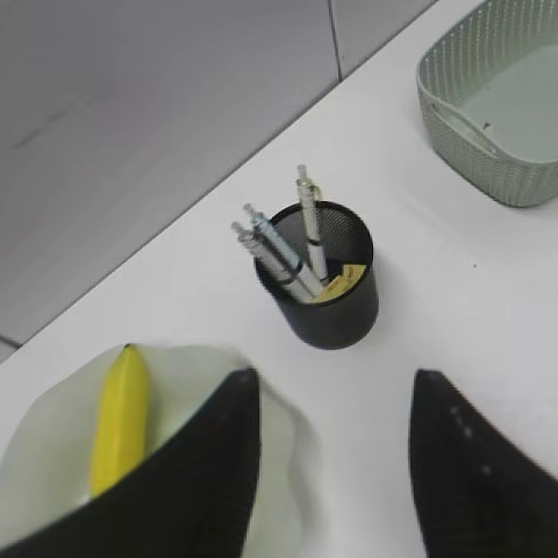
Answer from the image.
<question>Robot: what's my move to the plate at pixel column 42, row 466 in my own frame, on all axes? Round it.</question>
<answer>It's 0.21 metres left, 0.22 metres down and 0.23 metres forward.</answer>
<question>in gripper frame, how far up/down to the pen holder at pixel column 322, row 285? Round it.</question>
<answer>The gripper's vertical error to the pen holder at pixel column 322, row 285, expressed in its own frame, is 0.10 metres down.</answer>
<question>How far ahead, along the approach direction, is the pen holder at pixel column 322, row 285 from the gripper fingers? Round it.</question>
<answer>Close to 0.28 metres.</answer>
